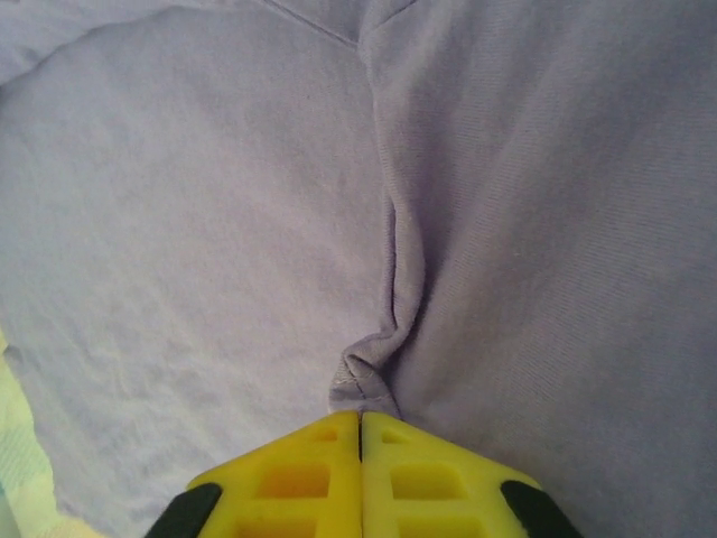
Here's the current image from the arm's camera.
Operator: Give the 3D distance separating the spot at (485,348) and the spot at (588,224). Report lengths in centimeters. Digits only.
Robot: 3.6
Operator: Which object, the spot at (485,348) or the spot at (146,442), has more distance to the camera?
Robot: spot at (146,442)
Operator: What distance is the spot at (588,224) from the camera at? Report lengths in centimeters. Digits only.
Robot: 8.6
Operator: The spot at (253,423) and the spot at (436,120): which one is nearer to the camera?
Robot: spot at (436,120)
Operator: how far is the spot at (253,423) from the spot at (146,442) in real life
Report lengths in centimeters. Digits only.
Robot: 11.0
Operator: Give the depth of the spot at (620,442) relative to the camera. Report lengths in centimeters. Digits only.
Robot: 9.4
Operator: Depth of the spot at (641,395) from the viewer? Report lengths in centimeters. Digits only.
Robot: 8.8
